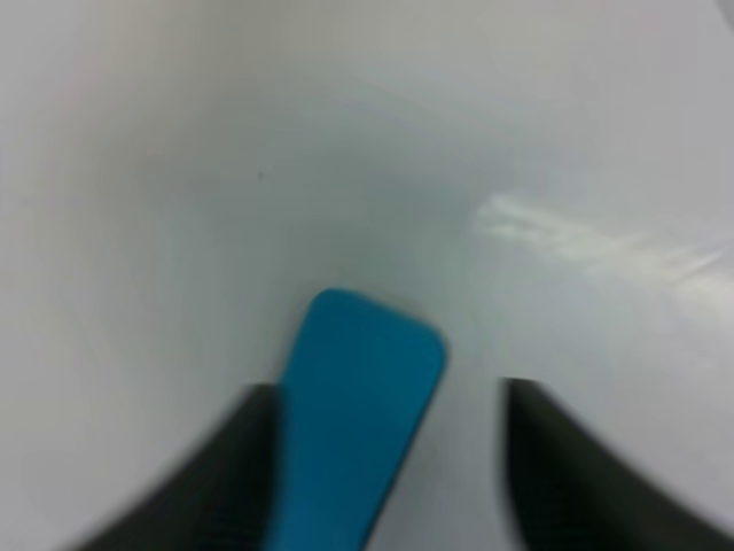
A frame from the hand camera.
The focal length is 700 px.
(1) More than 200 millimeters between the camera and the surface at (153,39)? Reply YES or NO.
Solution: YES
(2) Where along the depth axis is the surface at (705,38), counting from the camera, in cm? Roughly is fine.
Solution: Around 24 centimeters
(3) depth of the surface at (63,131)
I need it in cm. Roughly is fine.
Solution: Around 30 centimeters
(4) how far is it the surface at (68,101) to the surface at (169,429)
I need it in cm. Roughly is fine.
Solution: Around 15 centimeters
